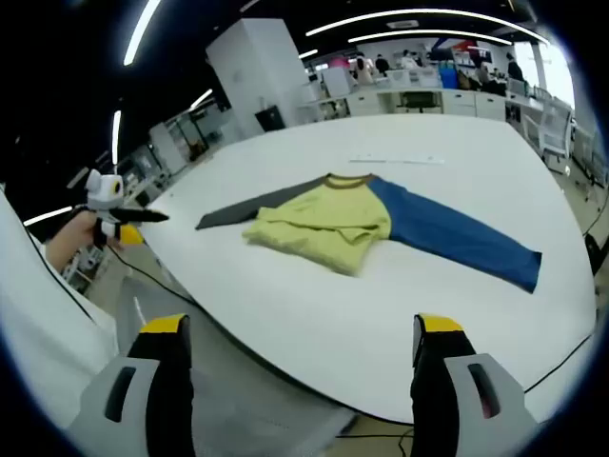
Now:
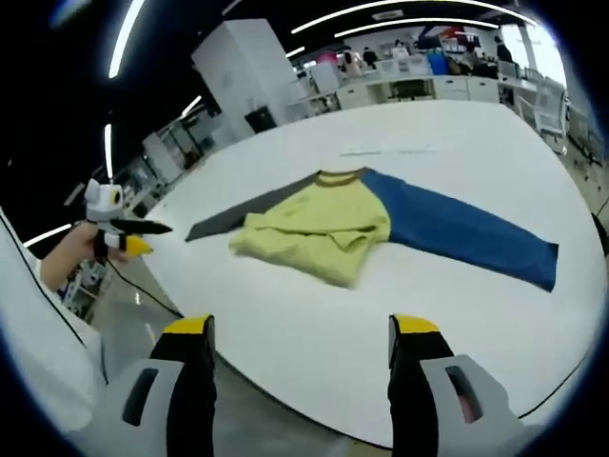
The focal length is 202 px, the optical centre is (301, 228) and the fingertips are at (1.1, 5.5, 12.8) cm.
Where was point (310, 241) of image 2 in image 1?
[320, 235]
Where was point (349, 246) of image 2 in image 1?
[355, 240]
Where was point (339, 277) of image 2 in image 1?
[343, 266]
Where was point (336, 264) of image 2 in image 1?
[342, 255]
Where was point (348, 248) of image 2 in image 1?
[354, 241]
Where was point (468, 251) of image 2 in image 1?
[459, 253]
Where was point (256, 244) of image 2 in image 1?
[269, 235]
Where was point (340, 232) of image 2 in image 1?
[347, 229]
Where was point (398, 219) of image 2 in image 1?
[398, 221]
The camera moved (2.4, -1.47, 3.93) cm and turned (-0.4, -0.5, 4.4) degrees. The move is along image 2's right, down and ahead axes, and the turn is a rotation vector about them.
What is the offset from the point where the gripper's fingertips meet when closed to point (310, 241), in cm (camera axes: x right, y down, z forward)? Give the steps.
Same point in image 1: (320, 235)
Lens distortion: small
Without the rotation = (320, 235) rotated by (0.4, 0.5, -4.4) degrees = (322, 232)
Shift in x = 322 − 310 = 12 px
Pixels from centre = 322 − 301 = 21 px
Depth = (focal length × move right − pixels from centre × move ahead) / shift = (202 × 2.4 − 21 × 3.93) / 12 = (484.8 − 82.53) / 12 = 402.27 / 12 = 33.5 cm
Right of the camera = (x − centre x) × depth / focal length = (310 − 301) × 33.5 / 202 = 1.5 cm
Down from the camera = (y − centre y) × depth / focal length = (241 − 228) × 33.5 / 202 = 2.2 cm
Offset = (right, down, depth) − fingertips = (1.5, 2.2, 33.5) − (1.1, 5.5, 12.8) = (0.4, -3.3, 20.7) cm
If I closed now, would that point be between the fingertips? no
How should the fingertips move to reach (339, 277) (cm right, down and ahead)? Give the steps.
Same point in image 1: (343, 266)
Lens distortion: small
Without the rotation = (343, 266) rotated by (0.4, 0.5, -4.4) degrees = (348, 261)
Shift in y = 261 − 277 = -16 px
Pixels from centre = 261 − 228 = 33 px
Depth = (focal length × move down − pixels from centre × move ahead) / shift = (202 × (-1.47) − 33 × 3.93) / (-16) = (-296.94 − 129.69) / (-16) = -426.63 / (-16) = 26.7 cm
Right of the camera ≈ 5.2 cm
Down from the camera ≈ 6.7 cm
Offset = (right, down, depth) − fingertips = (5.2, 6.7, 26.7) − (1.1, 5.5, 12.8) = (4.1, 1.2, 13.9) cm
If I closed now, would that point be between the fingertips? no
